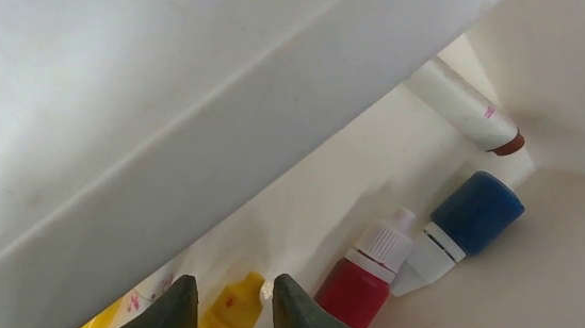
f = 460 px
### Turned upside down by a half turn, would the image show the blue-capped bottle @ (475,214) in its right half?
no

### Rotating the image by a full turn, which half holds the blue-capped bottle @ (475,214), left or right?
right

